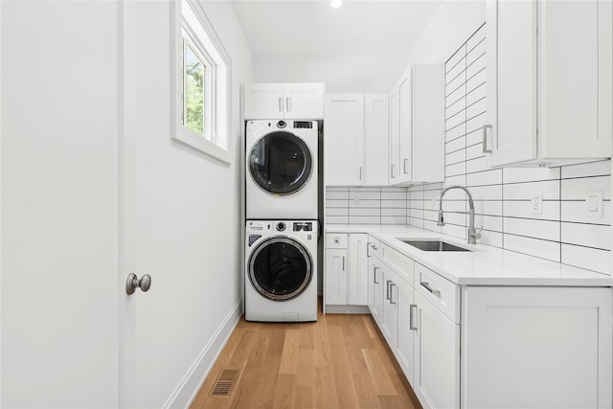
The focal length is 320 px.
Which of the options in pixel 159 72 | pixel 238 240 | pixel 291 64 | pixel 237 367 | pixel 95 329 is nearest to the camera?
pixel 95 329

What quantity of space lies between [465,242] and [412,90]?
135 centimetres

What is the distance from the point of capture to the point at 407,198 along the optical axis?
360 cm

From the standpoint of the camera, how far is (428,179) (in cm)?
269

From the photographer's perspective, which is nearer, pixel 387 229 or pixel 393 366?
pixel 393 366

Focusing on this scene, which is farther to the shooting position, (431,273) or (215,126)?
(215,126)

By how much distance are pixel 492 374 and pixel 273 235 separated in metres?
2.00

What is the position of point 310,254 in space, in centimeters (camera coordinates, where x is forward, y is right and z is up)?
(290, 4, -46)

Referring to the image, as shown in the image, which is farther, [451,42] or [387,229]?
[387,229]

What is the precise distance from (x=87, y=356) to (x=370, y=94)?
10.5 feet

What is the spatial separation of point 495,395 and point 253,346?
1720 millimetres

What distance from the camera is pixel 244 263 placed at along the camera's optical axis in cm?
294

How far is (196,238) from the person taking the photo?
6.07 feet

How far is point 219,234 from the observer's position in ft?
7.72

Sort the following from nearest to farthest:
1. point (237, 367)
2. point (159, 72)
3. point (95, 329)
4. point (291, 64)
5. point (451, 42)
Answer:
point (95, 329)
point (159, 72)
point (237, 367)
point (451, 42)
point (291, 64)

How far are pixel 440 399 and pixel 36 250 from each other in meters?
1.55

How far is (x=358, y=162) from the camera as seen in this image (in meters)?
3.31

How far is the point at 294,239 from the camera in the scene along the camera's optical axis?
2889 mm

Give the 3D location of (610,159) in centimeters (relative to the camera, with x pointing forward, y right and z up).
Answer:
(120, 116, 17)

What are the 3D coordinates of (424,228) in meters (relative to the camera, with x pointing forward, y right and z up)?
(3.09, 1.15, -0.23)

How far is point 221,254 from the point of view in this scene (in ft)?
7.91

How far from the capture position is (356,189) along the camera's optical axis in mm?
3600

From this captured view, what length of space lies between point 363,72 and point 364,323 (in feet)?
8.98
